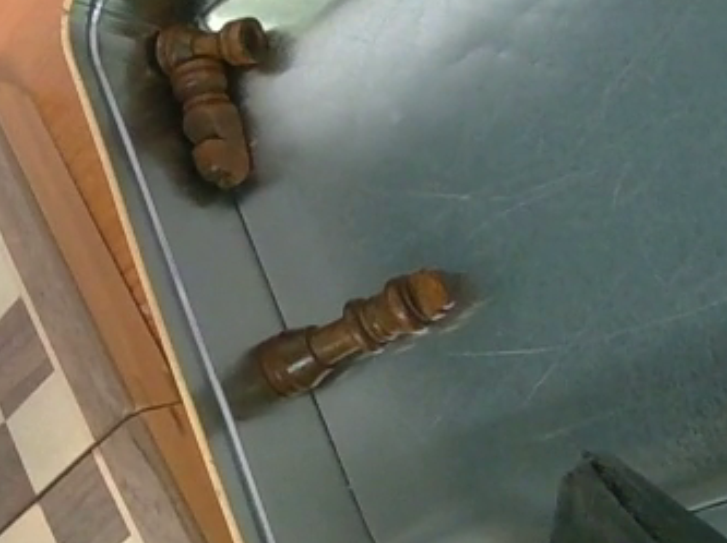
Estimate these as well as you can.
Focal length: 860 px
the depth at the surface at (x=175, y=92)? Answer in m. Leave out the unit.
0.248
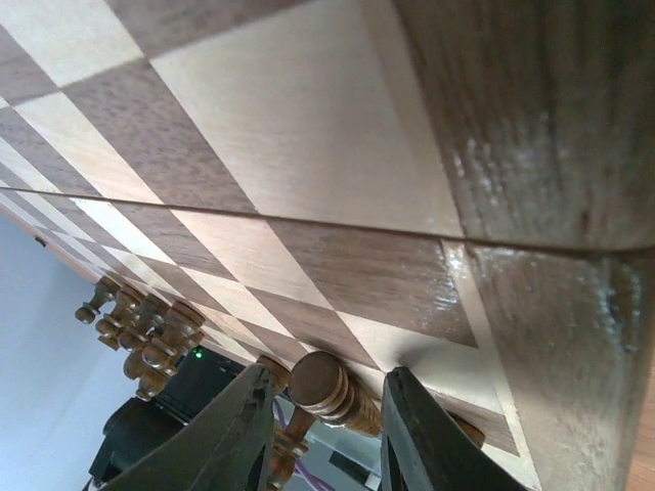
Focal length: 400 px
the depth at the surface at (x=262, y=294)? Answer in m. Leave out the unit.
0.102
